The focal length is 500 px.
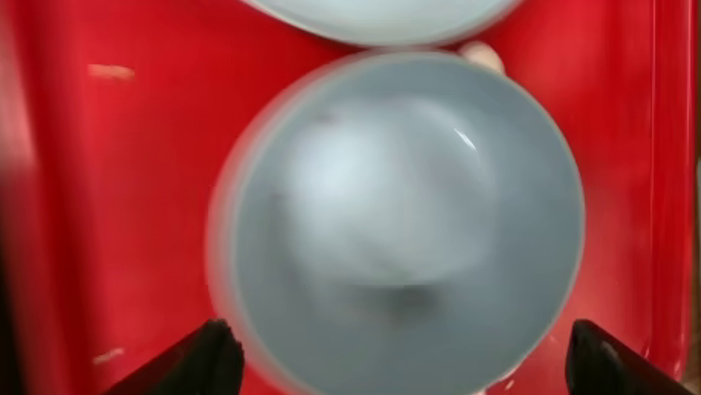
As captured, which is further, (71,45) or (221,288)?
(221,288)

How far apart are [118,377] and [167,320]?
2.4cm

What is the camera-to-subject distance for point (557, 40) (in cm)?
22.0

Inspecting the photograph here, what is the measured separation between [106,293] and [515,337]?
0.14m

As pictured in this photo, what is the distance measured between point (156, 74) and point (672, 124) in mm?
246

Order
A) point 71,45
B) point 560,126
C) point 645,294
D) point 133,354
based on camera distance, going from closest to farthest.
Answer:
point 71,45 → point 133,354 → point 560,126 → point 645,294

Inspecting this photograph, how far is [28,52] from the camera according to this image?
160mm

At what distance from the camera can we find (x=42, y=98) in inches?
6.43

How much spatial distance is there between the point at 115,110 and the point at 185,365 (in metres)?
0.12

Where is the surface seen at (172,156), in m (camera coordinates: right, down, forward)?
(-0.061, -0.014, 0.178)

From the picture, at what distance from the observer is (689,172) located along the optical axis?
248mm

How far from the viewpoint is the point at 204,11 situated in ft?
0.57

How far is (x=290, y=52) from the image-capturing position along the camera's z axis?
7.25 inches

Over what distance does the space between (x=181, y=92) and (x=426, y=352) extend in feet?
0.41

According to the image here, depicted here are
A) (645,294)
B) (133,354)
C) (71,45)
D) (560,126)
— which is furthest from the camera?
(645,294)

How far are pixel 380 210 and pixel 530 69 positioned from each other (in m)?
0.10

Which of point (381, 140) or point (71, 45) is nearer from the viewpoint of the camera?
point (71, 45)

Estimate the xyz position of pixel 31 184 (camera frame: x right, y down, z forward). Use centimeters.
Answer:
(-9.8, -0.4, 16.5)

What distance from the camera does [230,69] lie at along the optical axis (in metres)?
0.18

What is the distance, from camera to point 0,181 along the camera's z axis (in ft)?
0.53

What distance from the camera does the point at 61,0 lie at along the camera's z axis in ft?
0.53

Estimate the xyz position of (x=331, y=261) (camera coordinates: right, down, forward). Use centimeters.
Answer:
(-0.7, 2.4, 19.1)
